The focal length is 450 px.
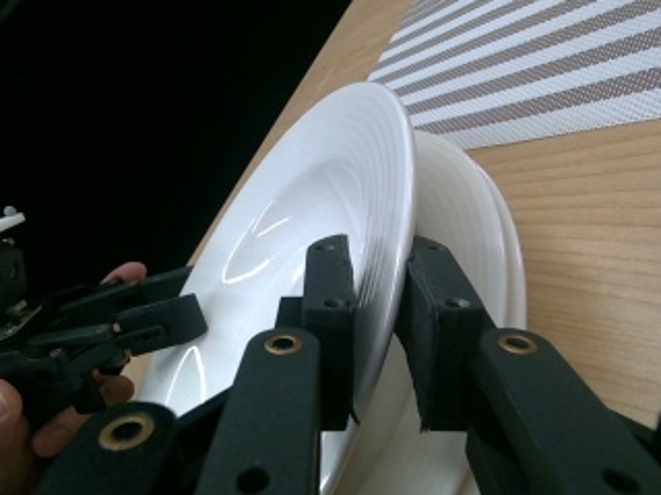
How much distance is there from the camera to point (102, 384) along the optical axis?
25.8 cm

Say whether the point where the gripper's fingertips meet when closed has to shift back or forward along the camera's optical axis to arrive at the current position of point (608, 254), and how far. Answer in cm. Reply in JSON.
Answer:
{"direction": "forward", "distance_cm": 3.0}

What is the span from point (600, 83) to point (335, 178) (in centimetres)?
11.6

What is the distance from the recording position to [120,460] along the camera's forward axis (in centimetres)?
5.1

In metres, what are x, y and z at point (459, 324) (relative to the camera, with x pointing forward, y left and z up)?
(0.074, -0.021, -0.013)

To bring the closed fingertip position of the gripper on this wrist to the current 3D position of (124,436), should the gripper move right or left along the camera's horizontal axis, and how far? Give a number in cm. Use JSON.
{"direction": "left", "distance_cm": 3.7}

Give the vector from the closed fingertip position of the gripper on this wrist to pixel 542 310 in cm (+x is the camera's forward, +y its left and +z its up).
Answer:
(3.8, -6.1, -1.5)

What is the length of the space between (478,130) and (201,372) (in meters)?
0.186

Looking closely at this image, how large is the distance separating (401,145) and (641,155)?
95 millimetres

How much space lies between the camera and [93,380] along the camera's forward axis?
240mm

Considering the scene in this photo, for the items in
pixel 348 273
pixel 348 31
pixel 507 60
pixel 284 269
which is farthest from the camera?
pixel 348 31

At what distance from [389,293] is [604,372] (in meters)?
0.079

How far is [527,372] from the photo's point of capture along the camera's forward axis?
0.064m

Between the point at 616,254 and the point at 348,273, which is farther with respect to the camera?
the point at 616,254

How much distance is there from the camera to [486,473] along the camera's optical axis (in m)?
0.069

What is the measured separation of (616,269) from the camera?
13.8 cm

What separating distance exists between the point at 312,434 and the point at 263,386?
0.011m

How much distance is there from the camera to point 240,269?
23.5cm

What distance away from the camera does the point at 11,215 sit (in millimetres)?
254

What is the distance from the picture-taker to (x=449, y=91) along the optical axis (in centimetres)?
26.8

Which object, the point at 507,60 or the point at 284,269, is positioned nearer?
the point at 284,269

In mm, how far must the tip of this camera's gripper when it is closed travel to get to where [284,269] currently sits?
108

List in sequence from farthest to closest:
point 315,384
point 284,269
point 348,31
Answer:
point 348,31, point 284,269, point 315,384

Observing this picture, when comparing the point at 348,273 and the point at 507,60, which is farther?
the point at 507,60

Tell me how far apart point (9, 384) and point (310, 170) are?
17.9 cm

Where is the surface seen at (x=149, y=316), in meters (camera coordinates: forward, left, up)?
(0.230, 0.092, -0.035)

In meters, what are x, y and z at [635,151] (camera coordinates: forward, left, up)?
(0.155, -0.107, 0.034)
